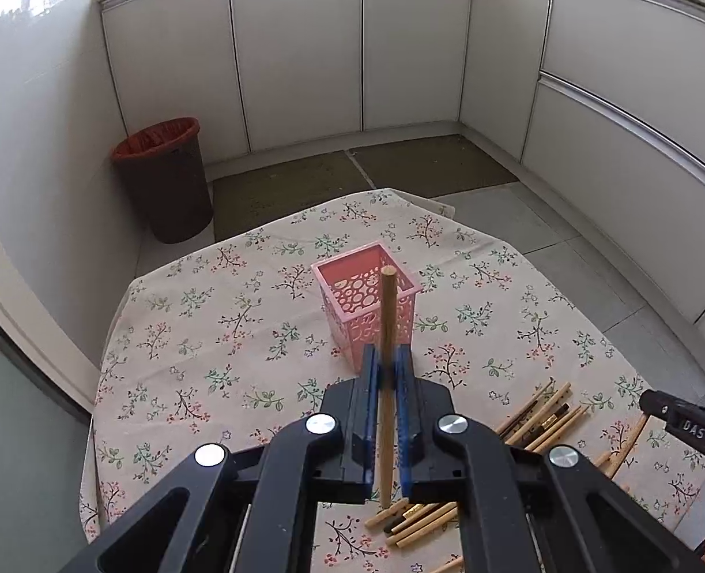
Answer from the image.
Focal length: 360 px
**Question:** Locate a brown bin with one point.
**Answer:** (x=164, y=179)

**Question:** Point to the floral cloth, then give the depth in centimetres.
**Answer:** (x=216, y=329), 41.5 cm

